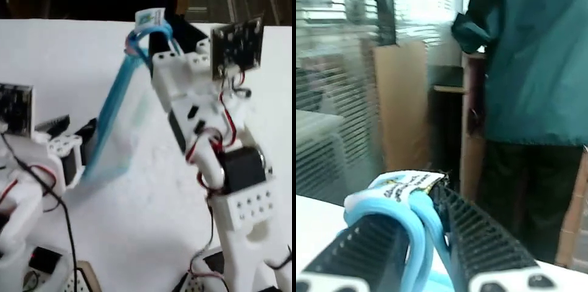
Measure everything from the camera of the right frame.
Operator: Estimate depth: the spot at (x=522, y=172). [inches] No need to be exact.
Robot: Around 43 in
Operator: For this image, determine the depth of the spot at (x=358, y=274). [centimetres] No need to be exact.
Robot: Around 9 cm
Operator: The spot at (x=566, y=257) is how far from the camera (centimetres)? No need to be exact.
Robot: Around 138 cm
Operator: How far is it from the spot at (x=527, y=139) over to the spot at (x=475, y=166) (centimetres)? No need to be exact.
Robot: Around 56 cm
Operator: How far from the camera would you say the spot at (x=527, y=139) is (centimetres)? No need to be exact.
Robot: Around 93 cm
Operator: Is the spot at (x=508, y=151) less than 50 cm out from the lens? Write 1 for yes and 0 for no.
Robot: 0
